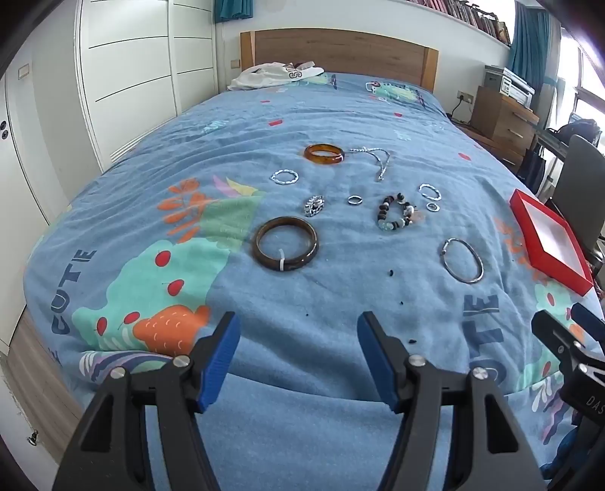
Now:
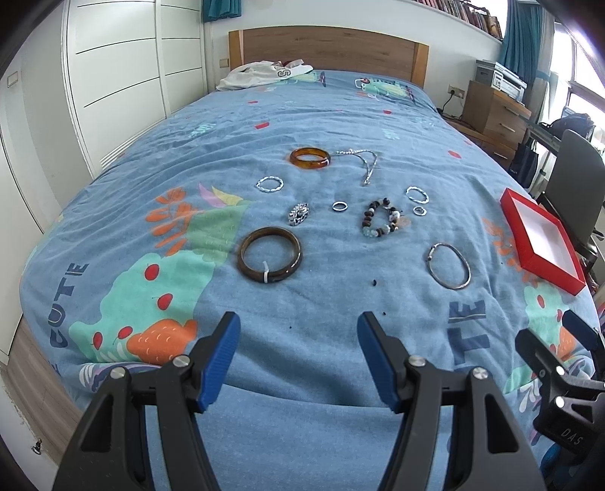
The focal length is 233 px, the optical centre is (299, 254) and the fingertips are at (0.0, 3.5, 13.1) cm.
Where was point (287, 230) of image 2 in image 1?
[304, 220]
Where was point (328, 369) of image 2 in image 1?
[346, 358]
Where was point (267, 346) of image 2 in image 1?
[284, 333]
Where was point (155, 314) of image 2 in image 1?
[165, 299]
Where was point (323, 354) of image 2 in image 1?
[342, 342]
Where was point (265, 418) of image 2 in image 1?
[280, 414]
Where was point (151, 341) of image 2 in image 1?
[160, 326]
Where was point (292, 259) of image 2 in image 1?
[308, 248]
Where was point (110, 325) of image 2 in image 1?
[116, 310]
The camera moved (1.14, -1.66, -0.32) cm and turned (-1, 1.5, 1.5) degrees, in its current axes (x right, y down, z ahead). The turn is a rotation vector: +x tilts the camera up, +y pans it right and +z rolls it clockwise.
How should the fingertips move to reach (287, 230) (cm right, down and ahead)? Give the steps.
Same point in image 1: (304, 220)
Lens distortion: too large to triangulate
Depth by eye ≈ 28.0 cm
Right of the camera = (x − centre x) × depth ÷ focal length = (287 − 299) × 28.0 ÷ 233 = -1.4 cm
Down from the camera = (y − centre y) × depth ÷ focal length = (230 − 254) × 28.0 ÷ 233 = -2.9 cm
Offset = (right, down, depth) − fingertips = (-1.4, -2.9, 28.0) − (0.0, 3.5, 13.1) = (-1.4, -6.4, 14.9) cm
Between the fingers? no
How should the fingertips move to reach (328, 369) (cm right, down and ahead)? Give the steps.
Same point in image 1: (346, 358)
Lens distortion: too large to triangulate
Depth by eye ≈ 17.5 cm
Right of the camera ≈ 2.4 cm
Down from the camera ≈ 9.6 cm
Offset = (right, down, depth) − fingertips = (2.4, 9.6, 17.5) − (0.0, 3.5, 13.1) = (2.4, 6.1, 4.4) cm
Between the fingers? no
